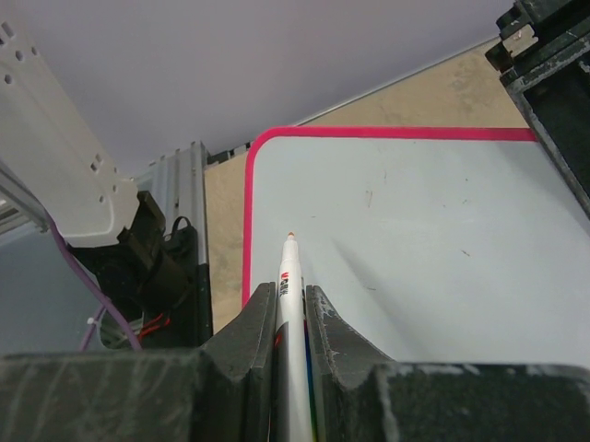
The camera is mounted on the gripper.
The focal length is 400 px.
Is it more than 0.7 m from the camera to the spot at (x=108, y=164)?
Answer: No
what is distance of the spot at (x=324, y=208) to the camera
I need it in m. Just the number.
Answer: 0.217
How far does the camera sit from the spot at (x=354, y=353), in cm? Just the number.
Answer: 8.3
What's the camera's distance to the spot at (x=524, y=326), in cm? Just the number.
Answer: 17.0
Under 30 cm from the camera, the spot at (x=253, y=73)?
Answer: No
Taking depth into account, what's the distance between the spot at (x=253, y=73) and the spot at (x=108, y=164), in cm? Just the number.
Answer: 33.8
